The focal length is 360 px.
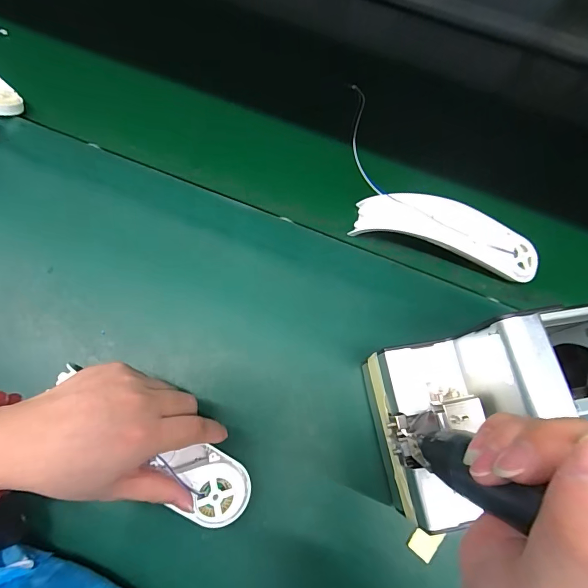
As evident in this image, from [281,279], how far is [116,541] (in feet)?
0.884

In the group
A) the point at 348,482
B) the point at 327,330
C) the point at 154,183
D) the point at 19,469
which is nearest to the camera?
the point at 19,469

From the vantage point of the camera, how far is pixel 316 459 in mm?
321

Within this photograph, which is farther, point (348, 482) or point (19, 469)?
point (348, 482)

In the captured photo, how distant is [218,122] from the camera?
1.508 feet

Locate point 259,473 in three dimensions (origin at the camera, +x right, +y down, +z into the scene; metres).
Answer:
(-0.030, 0.157, 0.317)

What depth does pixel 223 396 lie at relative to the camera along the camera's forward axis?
1.118 feet

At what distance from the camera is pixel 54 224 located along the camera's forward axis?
0.395m

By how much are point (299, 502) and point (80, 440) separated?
184mm

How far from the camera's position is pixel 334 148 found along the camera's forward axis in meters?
0.444

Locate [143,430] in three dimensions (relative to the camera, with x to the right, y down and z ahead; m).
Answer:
(-0.103, 0.094, 0.248)

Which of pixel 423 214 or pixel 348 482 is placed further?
pixel 423 214

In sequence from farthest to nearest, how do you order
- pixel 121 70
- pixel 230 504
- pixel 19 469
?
pixel 121 70 > pixel 230 504 > pixel 19 469

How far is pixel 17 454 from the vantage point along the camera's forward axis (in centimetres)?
22.8

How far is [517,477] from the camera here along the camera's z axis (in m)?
0.131

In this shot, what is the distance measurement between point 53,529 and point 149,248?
10.43 inches

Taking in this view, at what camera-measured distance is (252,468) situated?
31.8cm

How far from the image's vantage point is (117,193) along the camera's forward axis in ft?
1.332

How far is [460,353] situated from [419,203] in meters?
0.171

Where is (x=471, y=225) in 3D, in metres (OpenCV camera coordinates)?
(0.184, -0.071, 0.376)

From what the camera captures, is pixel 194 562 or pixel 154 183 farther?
pixel 154 183

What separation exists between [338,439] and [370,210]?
240 millimetres

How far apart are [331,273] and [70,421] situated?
0.840ft
